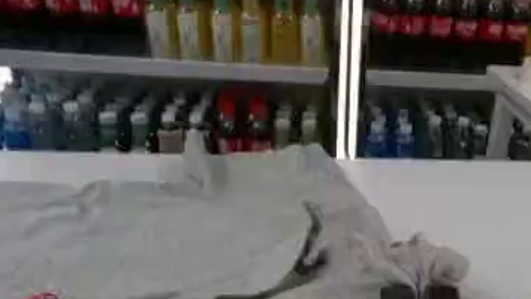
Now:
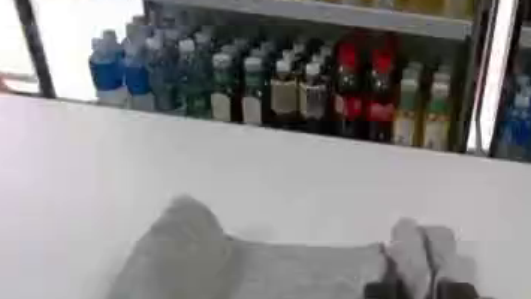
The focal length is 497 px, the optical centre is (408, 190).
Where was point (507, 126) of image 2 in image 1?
[367, 149]
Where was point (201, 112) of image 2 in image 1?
hidden
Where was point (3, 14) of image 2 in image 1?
out of view
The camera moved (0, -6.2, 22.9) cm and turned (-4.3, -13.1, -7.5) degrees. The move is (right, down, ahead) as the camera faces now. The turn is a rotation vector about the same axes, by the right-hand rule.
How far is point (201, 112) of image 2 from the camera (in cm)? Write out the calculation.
Match in image 1: hidden, so can't triangulate
Depth by eye ~ 116.8 cm
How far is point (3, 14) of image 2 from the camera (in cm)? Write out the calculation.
Match in image 1: out of view, so can't triangulate
Depth by eye ~ 181.0 cm
